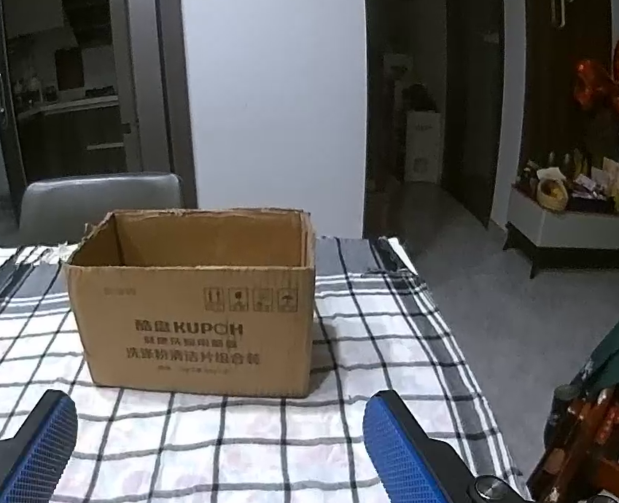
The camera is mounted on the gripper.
Prompt: The surface at column 113, row 18 or the surface at column 427, row 94, farther from camera? Return JSON.
Response: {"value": "surface at column 427, row 94"}

Prompt: camera to the surface at column 227, row 181 distance pls
[cm] A rough figure will do. Return JSON.
Response: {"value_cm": 153}

Prompt: What is the depth value of the surface at column 140, row 288? [cm] A rough figure will do. Return JSON.
Response: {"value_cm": 38}

Prompt: closer one? the surface at column 466, row 445 / the surface at column 514, row 375
Return JSON.
Response: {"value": "surface at column 466, row 445"}

